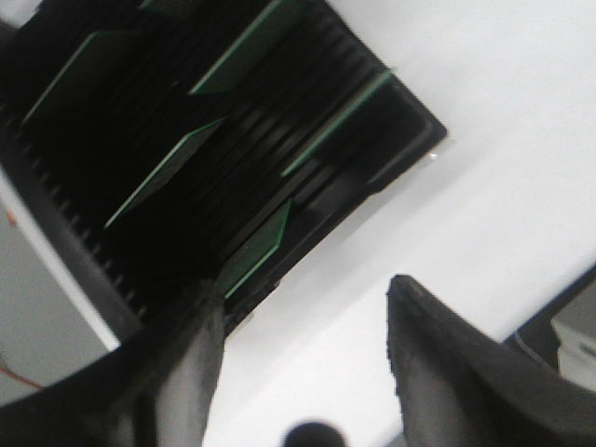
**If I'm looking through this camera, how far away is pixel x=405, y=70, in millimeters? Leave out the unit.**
279

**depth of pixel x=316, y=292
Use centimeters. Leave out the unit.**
28.6

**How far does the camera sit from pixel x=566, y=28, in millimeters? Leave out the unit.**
259

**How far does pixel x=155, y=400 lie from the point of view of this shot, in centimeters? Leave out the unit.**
7.3

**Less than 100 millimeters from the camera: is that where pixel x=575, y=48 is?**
Nope

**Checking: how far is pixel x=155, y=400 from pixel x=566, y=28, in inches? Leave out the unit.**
11.2

